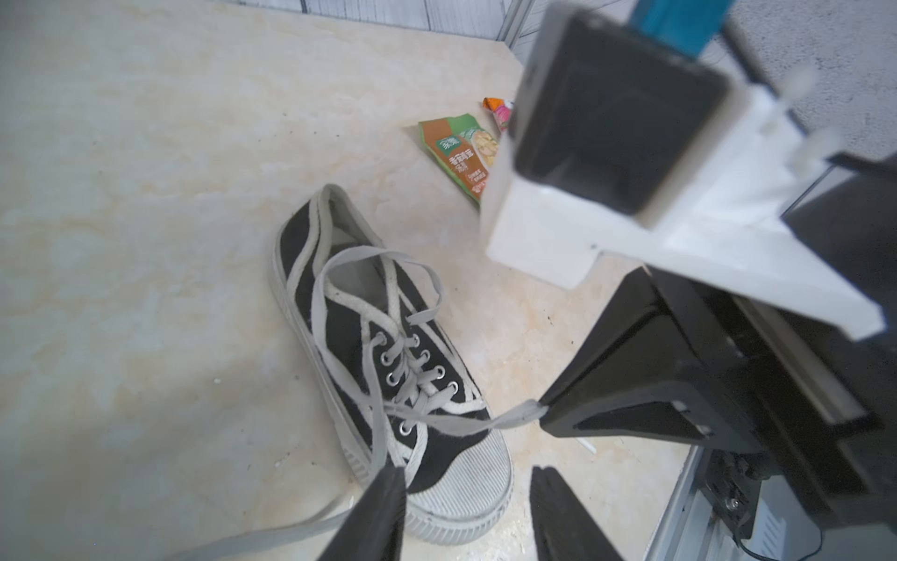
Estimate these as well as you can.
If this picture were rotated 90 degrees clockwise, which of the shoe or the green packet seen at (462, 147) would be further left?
the shoe

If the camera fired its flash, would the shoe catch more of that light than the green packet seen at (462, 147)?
yes

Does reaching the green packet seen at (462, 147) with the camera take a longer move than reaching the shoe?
yes

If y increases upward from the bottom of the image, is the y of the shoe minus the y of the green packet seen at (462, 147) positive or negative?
negative

